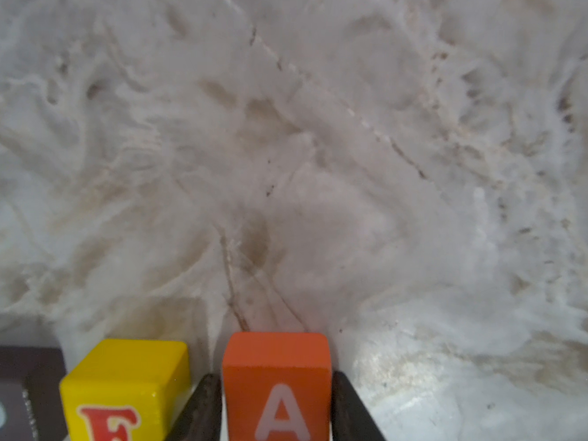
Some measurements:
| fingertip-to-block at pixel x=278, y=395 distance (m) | 0.015 |
